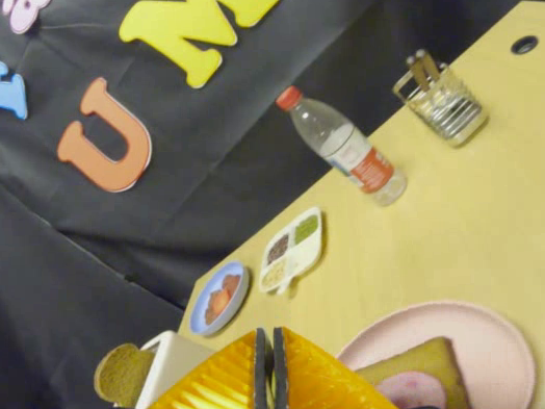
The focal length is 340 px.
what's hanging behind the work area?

A black cloth backdrop with big colourful letters on it.

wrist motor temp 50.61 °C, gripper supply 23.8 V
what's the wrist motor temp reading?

The wrist motor is at 50.61 °C.

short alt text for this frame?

Gripper over toy-like breakfast setup

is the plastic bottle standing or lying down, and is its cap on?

It's standing upright with its cap on.

Does the camera see the brown bread slice at (425, 368) from a shorter distance than the small blue plate at (219, 297)? Return a boolean.

True

Determine the distance from the pink plate at (503, 354) to the white toaster at (171, 359).

~31.9 cm

